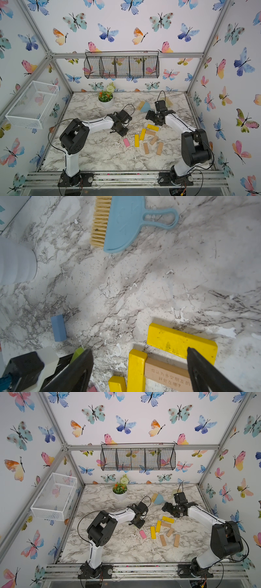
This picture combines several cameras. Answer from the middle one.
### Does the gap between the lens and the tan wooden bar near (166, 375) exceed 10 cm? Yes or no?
yes

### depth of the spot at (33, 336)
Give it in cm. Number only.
37.3

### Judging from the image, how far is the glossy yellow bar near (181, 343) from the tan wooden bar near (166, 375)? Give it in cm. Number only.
5.6

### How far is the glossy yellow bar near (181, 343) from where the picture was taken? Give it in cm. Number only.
15.0

